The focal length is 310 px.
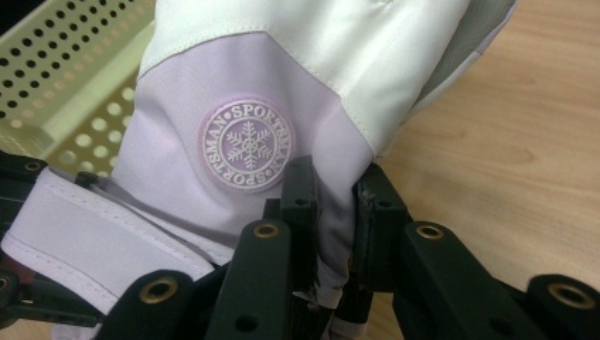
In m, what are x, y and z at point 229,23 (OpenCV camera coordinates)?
(-0.019, -0.040, 0.083)

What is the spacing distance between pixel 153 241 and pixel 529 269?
19.0 cm

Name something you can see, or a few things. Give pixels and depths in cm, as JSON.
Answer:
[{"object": "round snowflake badge", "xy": [248, 146], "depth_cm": 8.9}]

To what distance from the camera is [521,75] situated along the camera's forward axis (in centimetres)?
22.7

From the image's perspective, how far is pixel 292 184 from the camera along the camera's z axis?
0.274 feet

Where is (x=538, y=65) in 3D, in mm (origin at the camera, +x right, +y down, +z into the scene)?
(178, -77, 228)

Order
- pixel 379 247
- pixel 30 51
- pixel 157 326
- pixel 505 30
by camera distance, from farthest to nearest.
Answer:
pixel 30 51 → pixel 505 30 → pixel 379 247 → pixel 157 326

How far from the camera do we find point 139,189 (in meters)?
0.094

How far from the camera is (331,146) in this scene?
0.298 feet

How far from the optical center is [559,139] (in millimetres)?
197

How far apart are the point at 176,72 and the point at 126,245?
0.050 meters

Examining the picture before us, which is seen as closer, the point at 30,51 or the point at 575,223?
the point at 575,223

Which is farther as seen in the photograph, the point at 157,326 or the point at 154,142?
the point at 154,142

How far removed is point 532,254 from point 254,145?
174 mm

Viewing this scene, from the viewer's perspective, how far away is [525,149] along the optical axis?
0.200 m

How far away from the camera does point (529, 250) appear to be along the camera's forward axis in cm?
17.2

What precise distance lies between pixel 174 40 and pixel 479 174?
0.638ft

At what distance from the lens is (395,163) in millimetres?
219
